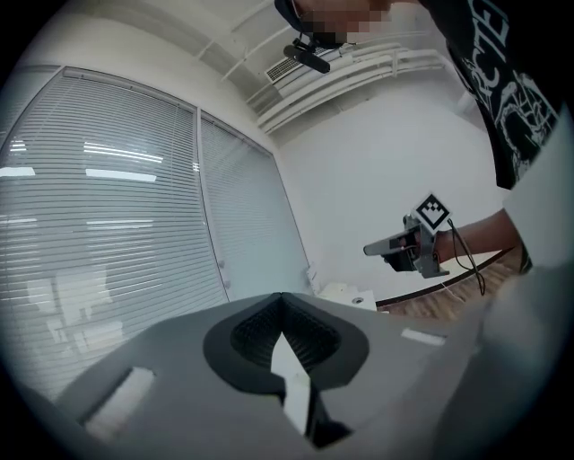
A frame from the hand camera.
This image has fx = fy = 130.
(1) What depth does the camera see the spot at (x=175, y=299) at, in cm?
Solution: The distance from the camera to the spot at (x=175, y=299) is 42.1 centimetres.
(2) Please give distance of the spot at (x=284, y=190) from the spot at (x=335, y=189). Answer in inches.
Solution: The estimated distance from the spot at (x=335, y=189) to the spot at (x=284, y=190) is 26.6 inches.
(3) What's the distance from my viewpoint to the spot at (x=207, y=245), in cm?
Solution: The estimated depth of the spot at (x=207, y=245) from the camera is 63.5 centimetres.
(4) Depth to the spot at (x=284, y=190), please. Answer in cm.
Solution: The camera sees the spot at (x=284, y=190) at a depth of 172.7 centimetres.
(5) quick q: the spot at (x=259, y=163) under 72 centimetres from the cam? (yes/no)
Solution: No.
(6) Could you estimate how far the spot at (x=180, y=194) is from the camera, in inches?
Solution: Along the camera's viewing axis, the spot at (x=180, y=194) is 22.5 inches out.
